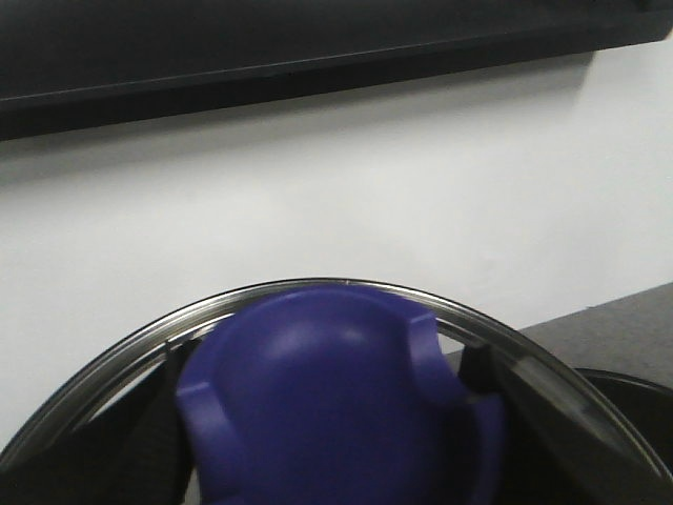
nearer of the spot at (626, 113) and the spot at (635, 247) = the spot at (626, 113)
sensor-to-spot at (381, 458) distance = 3.9 in
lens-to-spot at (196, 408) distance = 3.6 in
